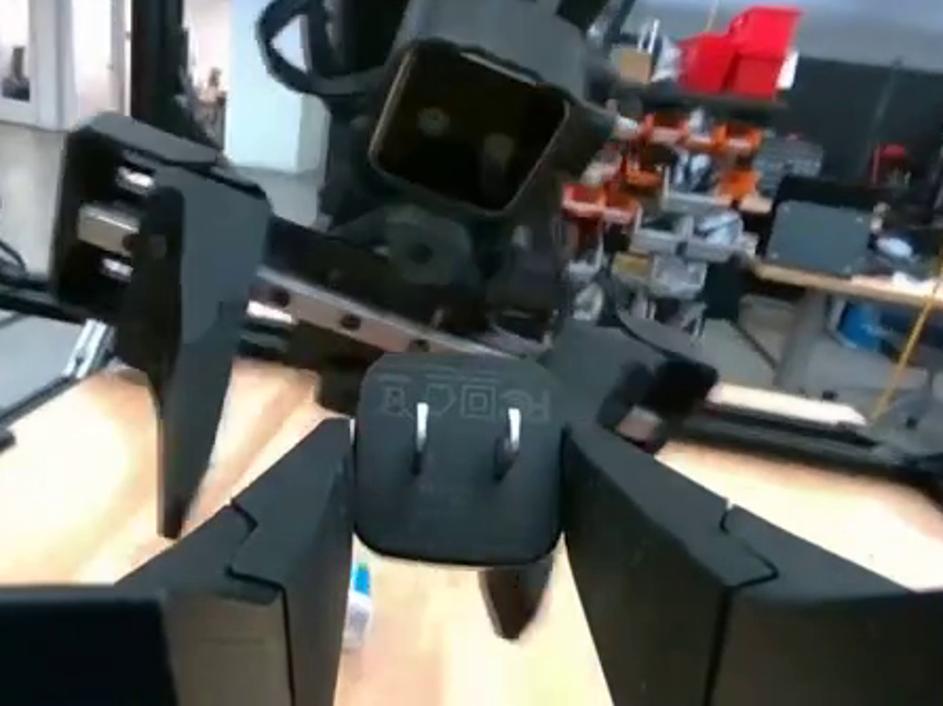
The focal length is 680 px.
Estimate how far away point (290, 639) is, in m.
0.062
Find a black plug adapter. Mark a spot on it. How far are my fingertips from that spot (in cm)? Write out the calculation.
Where the fingertips would meet: pixel (453, 447), depth ~ 10.9 cm
Black plug adapter: pixel (458, 483), depth ~ 9.7 cm
Ahead = object depth - fingertip depth = 9.7 - 10.9 = -1.2 cm
Right of the fingertips ~ 0.0 cm
Down from the fingertips ~ 0.3 cm
Straight-line distance = sqrt(ahead**2 + right**2 + down**2) = sqrt((-1.2)**2 + 0.0**2 + 0.3**2) = 1.2 cm
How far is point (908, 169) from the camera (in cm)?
382.4
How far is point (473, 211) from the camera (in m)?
0.193
